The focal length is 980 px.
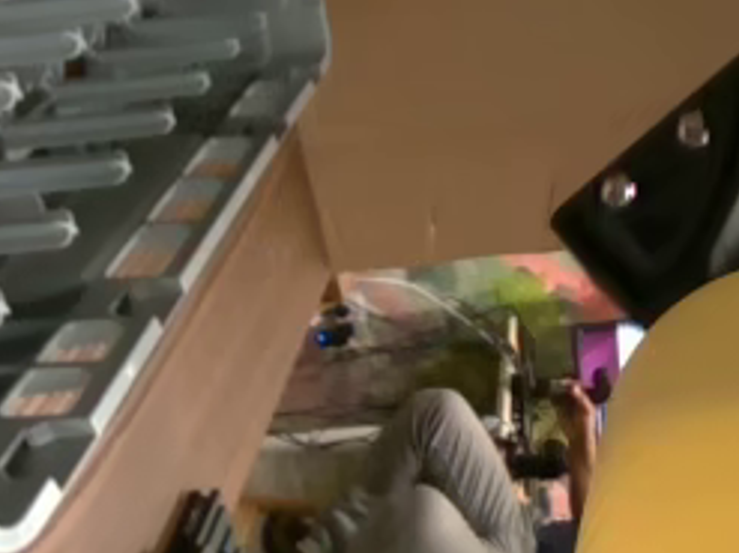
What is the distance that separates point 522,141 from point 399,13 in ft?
0.515

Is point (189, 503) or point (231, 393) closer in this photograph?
point (189, 503)

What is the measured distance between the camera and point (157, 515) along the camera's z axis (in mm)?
612

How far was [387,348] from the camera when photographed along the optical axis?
8.963 feet

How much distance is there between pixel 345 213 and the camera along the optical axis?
3.209 ft

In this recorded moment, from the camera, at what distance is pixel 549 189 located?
0.910 metres

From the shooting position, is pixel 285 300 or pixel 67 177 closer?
pixel 67 177

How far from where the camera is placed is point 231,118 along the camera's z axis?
1.965 ft

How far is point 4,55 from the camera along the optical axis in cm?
39.3

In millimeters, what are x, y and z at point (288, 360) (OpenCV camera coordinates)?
(-66, 73, 865)

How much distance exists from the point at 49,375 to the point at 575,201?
254 millimetres

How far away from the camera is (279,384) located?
0.835 metres

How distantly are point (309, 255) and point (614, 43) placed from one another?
13.53 inches

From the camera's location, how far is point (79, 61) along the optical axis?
0.570m

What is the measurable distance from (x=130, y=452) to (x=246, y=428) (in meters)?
0.177

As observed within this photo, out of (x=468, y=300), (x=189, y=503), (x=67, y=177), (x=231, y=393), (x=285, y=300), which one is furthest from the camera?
(x=468, y=300)

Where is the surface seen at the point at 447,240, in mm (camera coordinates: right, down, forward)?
(79, -35, 963)

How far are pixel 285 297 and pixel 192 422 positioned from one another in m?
0.217

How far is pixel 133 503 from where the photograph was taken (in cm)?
58.6

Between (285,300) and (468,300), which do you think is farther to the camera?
(468,300)

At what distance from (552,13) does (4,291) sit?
0.554 meters

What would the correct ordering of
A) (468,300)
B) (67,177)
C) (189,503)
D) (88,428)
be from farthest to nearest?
(468,300) > (189,503) > (67,177) > (88,428)

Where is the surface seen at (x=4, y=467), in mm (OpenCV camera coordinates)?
(-117, 63, 344)
